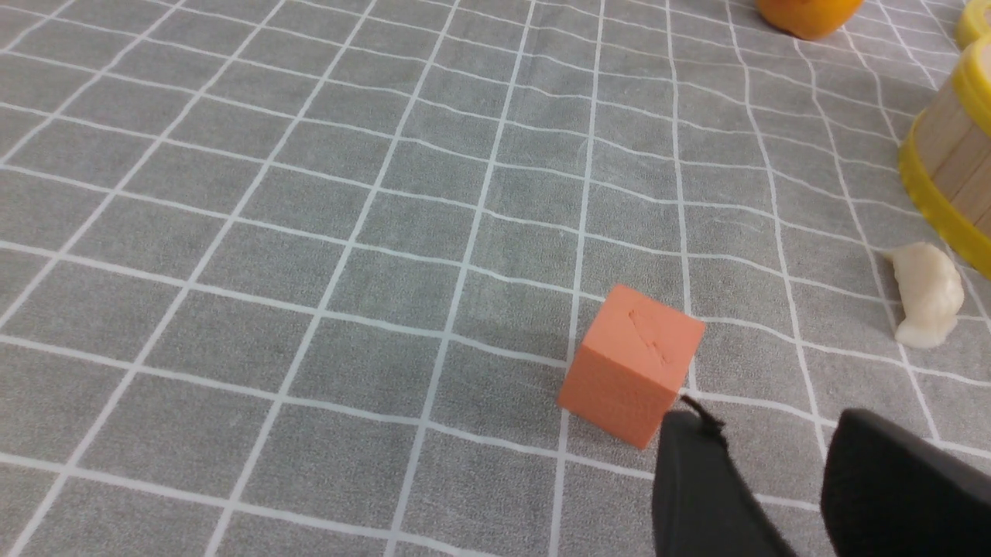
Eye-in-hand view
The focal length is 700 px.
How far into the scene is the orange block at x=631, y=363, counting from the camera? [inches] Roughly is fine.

9

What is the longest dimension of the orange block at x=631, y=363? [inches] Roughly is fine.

2

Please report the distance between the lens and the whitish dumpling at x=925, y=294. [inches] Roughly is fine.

12

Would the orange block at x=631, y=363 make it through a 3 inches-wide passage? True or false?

true

